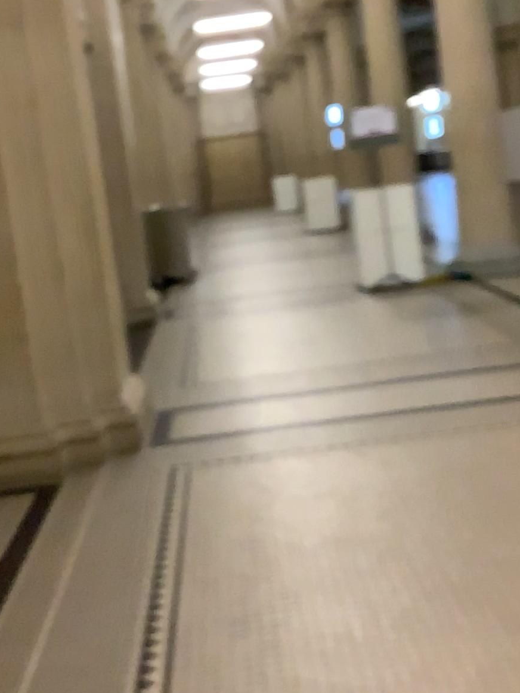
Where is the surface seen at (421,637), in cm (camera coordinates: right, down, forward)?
(46, 82, 287)

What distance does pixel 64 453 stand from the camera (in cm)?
500

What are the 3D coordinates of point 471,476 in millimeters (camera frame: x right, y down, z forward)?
(871, 531, 4119)

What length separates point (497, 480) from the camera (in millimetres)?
4029

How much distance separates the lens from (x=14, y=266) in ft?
15.6

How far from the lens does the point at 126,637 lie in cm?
309

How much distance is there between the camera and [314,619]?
10.0 ft

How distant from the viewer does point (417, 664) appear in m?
2.73

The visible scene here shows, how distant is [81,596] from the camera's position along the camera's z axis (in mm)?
3421

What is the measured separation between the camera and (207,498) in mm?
4247

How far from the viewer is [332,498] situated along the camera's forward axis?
406cm
